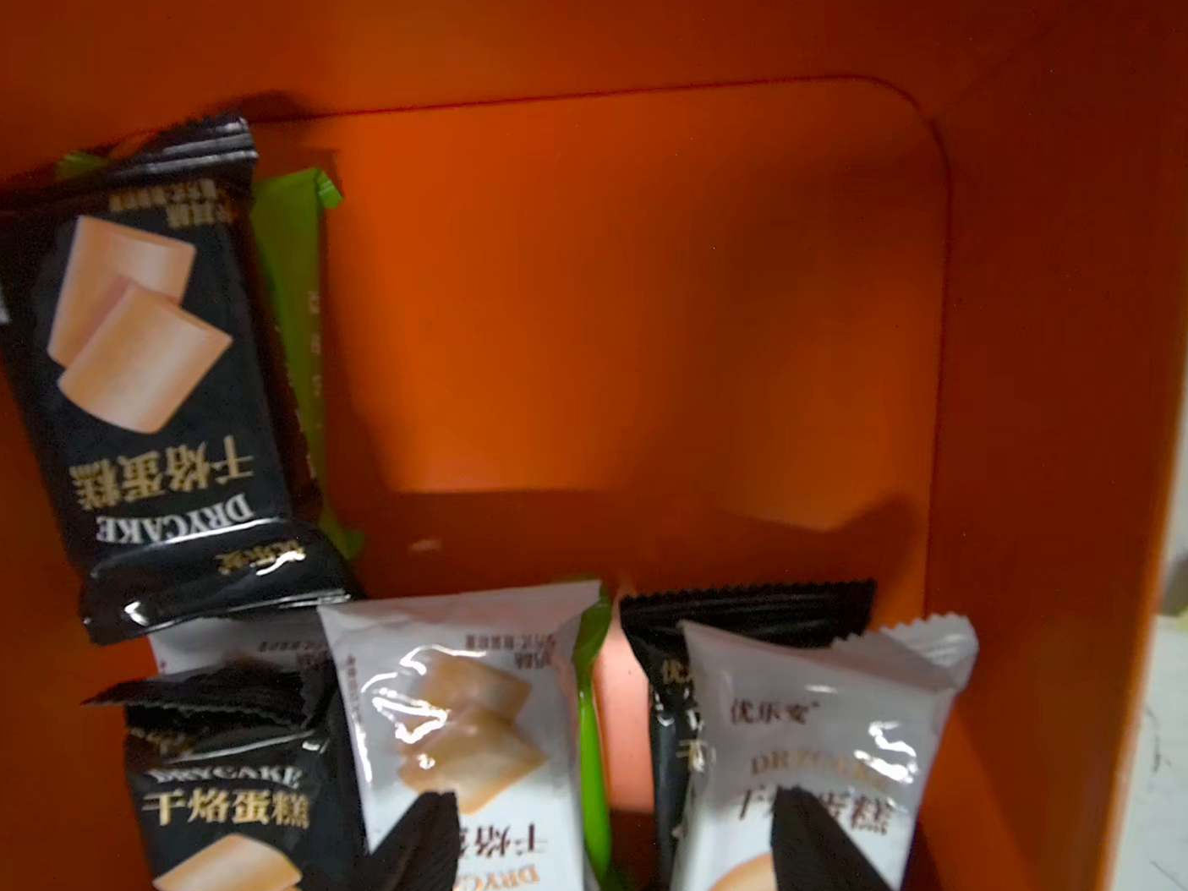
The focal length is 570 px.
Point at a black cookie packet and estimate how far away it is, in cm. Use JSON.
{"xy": [238, 762], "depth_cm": 10.9}
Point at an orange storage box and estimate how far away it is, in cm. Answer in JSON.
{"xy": [763, 265], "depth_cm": 11.9}
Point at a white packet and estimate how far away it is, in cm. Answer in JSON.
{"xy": [452, 667], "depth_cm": 10.5}
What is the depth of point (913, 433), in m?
0.125
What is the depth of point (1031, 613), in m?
0.095
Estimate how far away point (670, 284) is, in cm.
12.0
